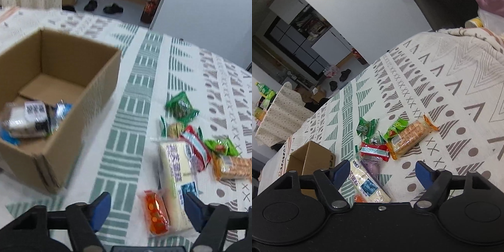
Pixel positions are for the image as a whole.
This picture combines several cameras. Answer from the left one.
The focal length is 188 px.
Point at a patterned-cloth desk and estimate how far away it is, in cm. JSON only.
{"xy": [176, 65], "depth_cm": 44.5}
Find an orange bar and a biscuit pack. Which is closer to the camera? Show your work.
Orange bar: at (155, 213), depth ≈ 21.2 cm
Biscuit pack: at (235, 169), depth ≈ 28.6 cm
Comparison: 21.2 < 28.6
Closer: orange bar
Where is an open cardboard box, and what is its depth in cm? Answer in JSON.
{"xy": [90, 88], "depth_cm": 17.8}
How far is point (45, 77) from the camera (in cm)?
28.6
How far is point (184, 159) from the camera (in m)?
0.23
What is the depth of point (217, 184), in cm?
28.5
